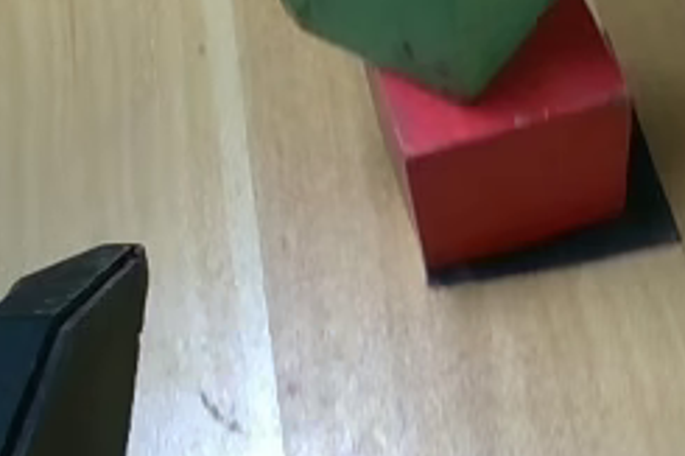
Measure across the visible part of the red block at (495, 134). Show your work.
Real span: about 3.8 cm
Edges: (399, 166), (628, 92)
Span in the image = sqrt((628 - 399)^2 + (166 - 92)^2) = 241 px
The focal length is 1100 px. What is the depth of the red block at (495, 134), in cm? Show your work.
Distance from the camera = focal length * real span / span in the image = 1100 * 3.8 / 241 = 17.3 cm
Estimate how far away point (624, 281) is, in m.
0.196
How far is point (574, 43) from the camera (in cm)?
17.7
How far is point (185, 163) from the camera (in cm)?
22.8
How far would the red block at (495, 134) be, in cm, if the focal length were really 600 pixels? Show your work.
Distance from the camera = focal length * real span / span in the image = 600 * 3.8 / 241 = 9.5 cm
